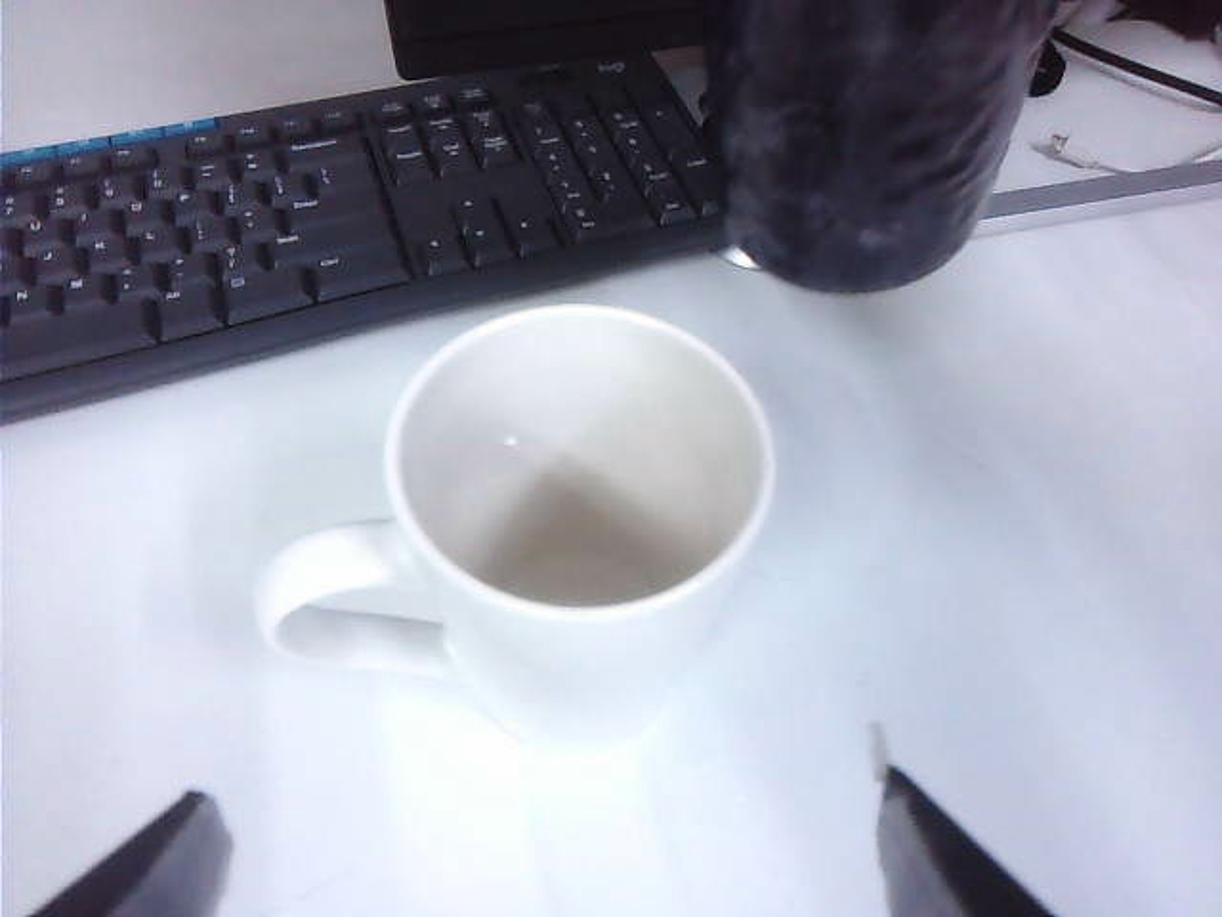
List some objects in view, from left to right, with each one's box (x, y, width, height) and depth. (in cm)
- black keyboard: [0, 57, 722, 363]; 34.5 cm
- white mug: [256, 306, 517, 437]; 26.6 cm
- white cable: [1031, 134, 191, 40]; 44.8 cm

